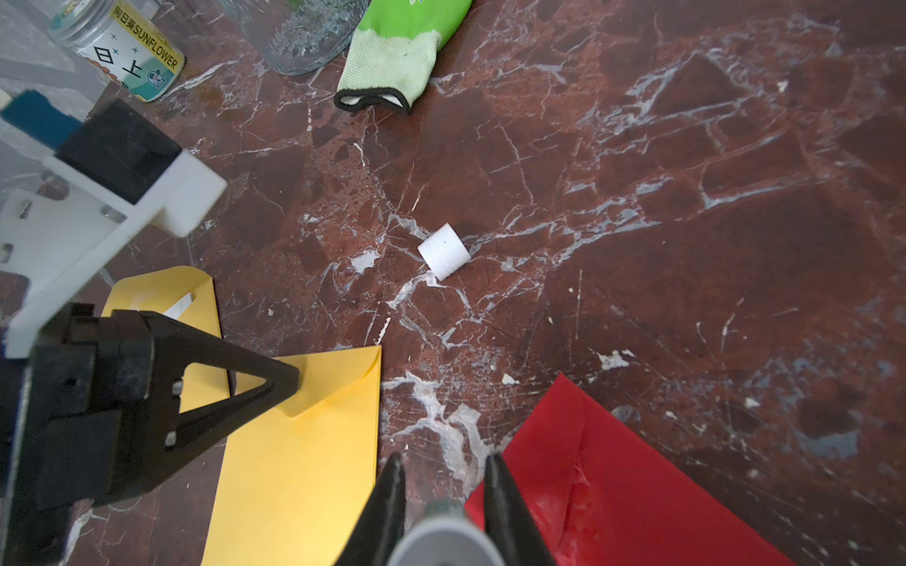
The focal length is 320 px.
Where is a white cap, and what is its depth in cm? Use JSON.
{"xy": [445, 254], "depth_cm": 17.6}
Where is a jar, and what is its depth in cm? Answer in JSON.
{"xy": [105, 30], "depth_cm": 34.4}
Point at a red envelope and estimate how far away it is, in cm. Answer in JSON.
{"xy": [618, 508], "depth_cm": 13.1}
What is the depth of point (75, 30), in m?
0.335
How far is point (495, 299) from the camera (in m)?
0.181
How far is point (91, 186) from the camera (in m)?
0.118
